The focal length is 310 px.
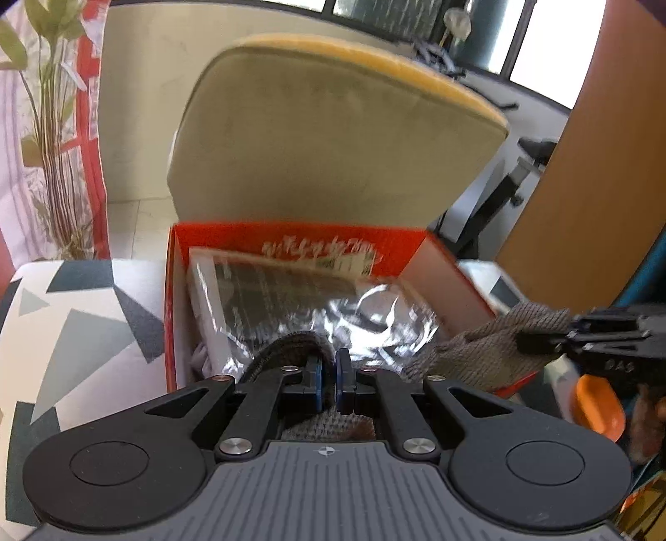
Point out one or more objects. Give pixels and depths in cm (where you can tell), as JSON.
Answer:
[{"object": "red box", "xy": [291, 237], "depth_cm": 32.0}, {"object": "wooden panel", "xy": [591, 187]}, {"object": "cloth", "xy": [479, 354], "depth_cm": 21.2}]

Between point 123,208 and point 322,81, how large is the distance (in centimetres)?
151.5

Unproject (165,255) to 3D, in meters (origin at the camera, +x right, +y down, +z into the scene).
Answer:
(-0.684, -0.106, 1.177)

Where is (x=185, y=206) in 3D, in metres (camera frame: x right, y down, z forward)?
(-0.205, -0.107, 0.406)

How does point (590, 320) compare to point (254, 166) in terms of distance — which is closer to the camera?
point (590, 320)

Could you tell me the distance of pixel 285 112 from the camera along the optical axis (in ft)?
0.870

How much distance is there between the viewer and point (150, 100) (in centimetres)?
107.2

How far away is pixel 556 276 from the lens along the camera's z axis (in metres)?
0.555

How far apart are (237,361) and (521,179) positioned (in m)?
1.092

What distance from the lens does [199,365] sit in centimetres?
21.4

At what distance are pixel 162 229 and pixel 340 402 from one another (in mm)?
1454

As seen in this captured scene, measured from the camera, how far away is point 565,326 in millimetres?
190

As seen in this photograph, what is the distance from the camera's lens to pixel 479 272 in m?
0.608

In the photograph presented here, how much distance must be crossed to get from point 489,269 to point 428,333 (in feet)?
1.381

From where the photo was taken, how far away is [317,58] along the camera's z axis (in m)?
0.219

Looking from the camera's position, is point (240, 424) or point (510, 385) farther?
point (510, 385)

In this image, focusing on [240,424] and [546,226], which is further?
[546,226]

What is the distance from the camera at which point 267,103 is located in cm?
25.5
